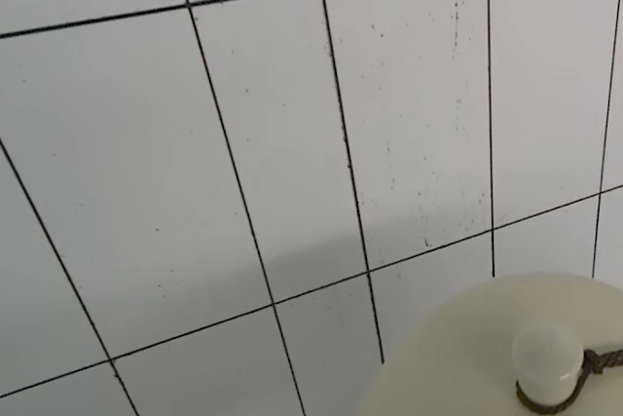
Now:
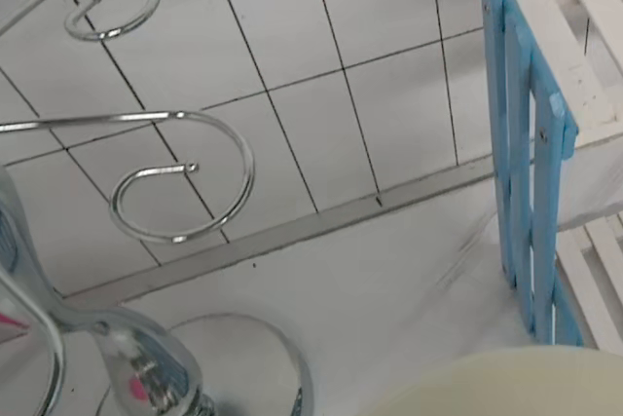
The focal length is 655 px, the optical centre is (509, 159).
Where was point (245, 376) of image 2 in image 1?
out of view
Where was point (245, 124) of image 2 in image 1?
out of view
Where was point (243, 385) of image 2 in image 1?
out of view
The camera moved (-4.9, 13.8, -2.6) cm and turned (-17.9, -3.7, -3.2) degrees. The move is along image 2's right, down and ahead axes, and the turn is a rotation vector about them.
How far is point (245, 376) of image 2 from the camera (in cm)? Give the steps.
Match in image 1: out of view, so can't triangulate
Depth ≈ 46.7 cm
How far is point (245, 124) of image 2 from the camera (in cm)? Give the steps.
Match in image 1: out of view, so can't triangulate
Depth ≈ 49.0 cm
